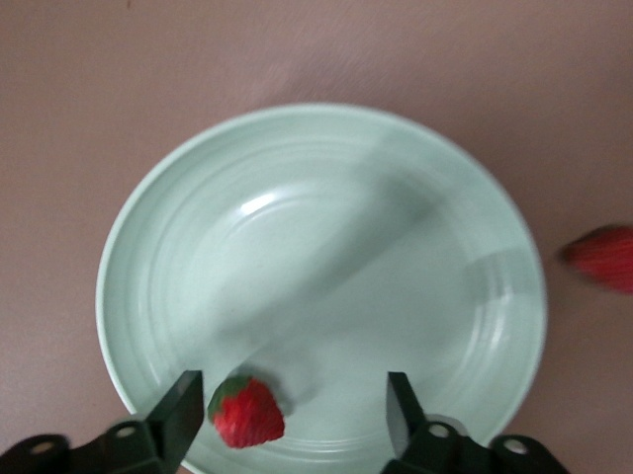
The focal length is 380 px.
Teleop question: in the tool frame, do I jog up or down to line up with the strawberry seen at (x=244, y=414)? Shift down.
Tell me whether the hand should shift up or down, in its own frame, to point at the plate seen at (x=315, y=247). It's up in the gripper's frame.
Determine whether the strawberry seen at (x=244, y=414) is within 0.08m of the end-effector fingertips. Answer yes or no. Yes.
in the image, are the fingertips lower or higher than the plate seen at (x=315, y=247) The fingertips are lower in the image.
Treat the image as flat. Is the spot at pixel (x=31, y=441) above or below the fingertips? The spot at pixel (x=31, y=441) appears below the fingertips in the image.
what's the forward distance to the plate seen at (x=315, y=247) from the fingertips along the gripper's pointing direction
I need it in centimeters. Close to 2.1cm.
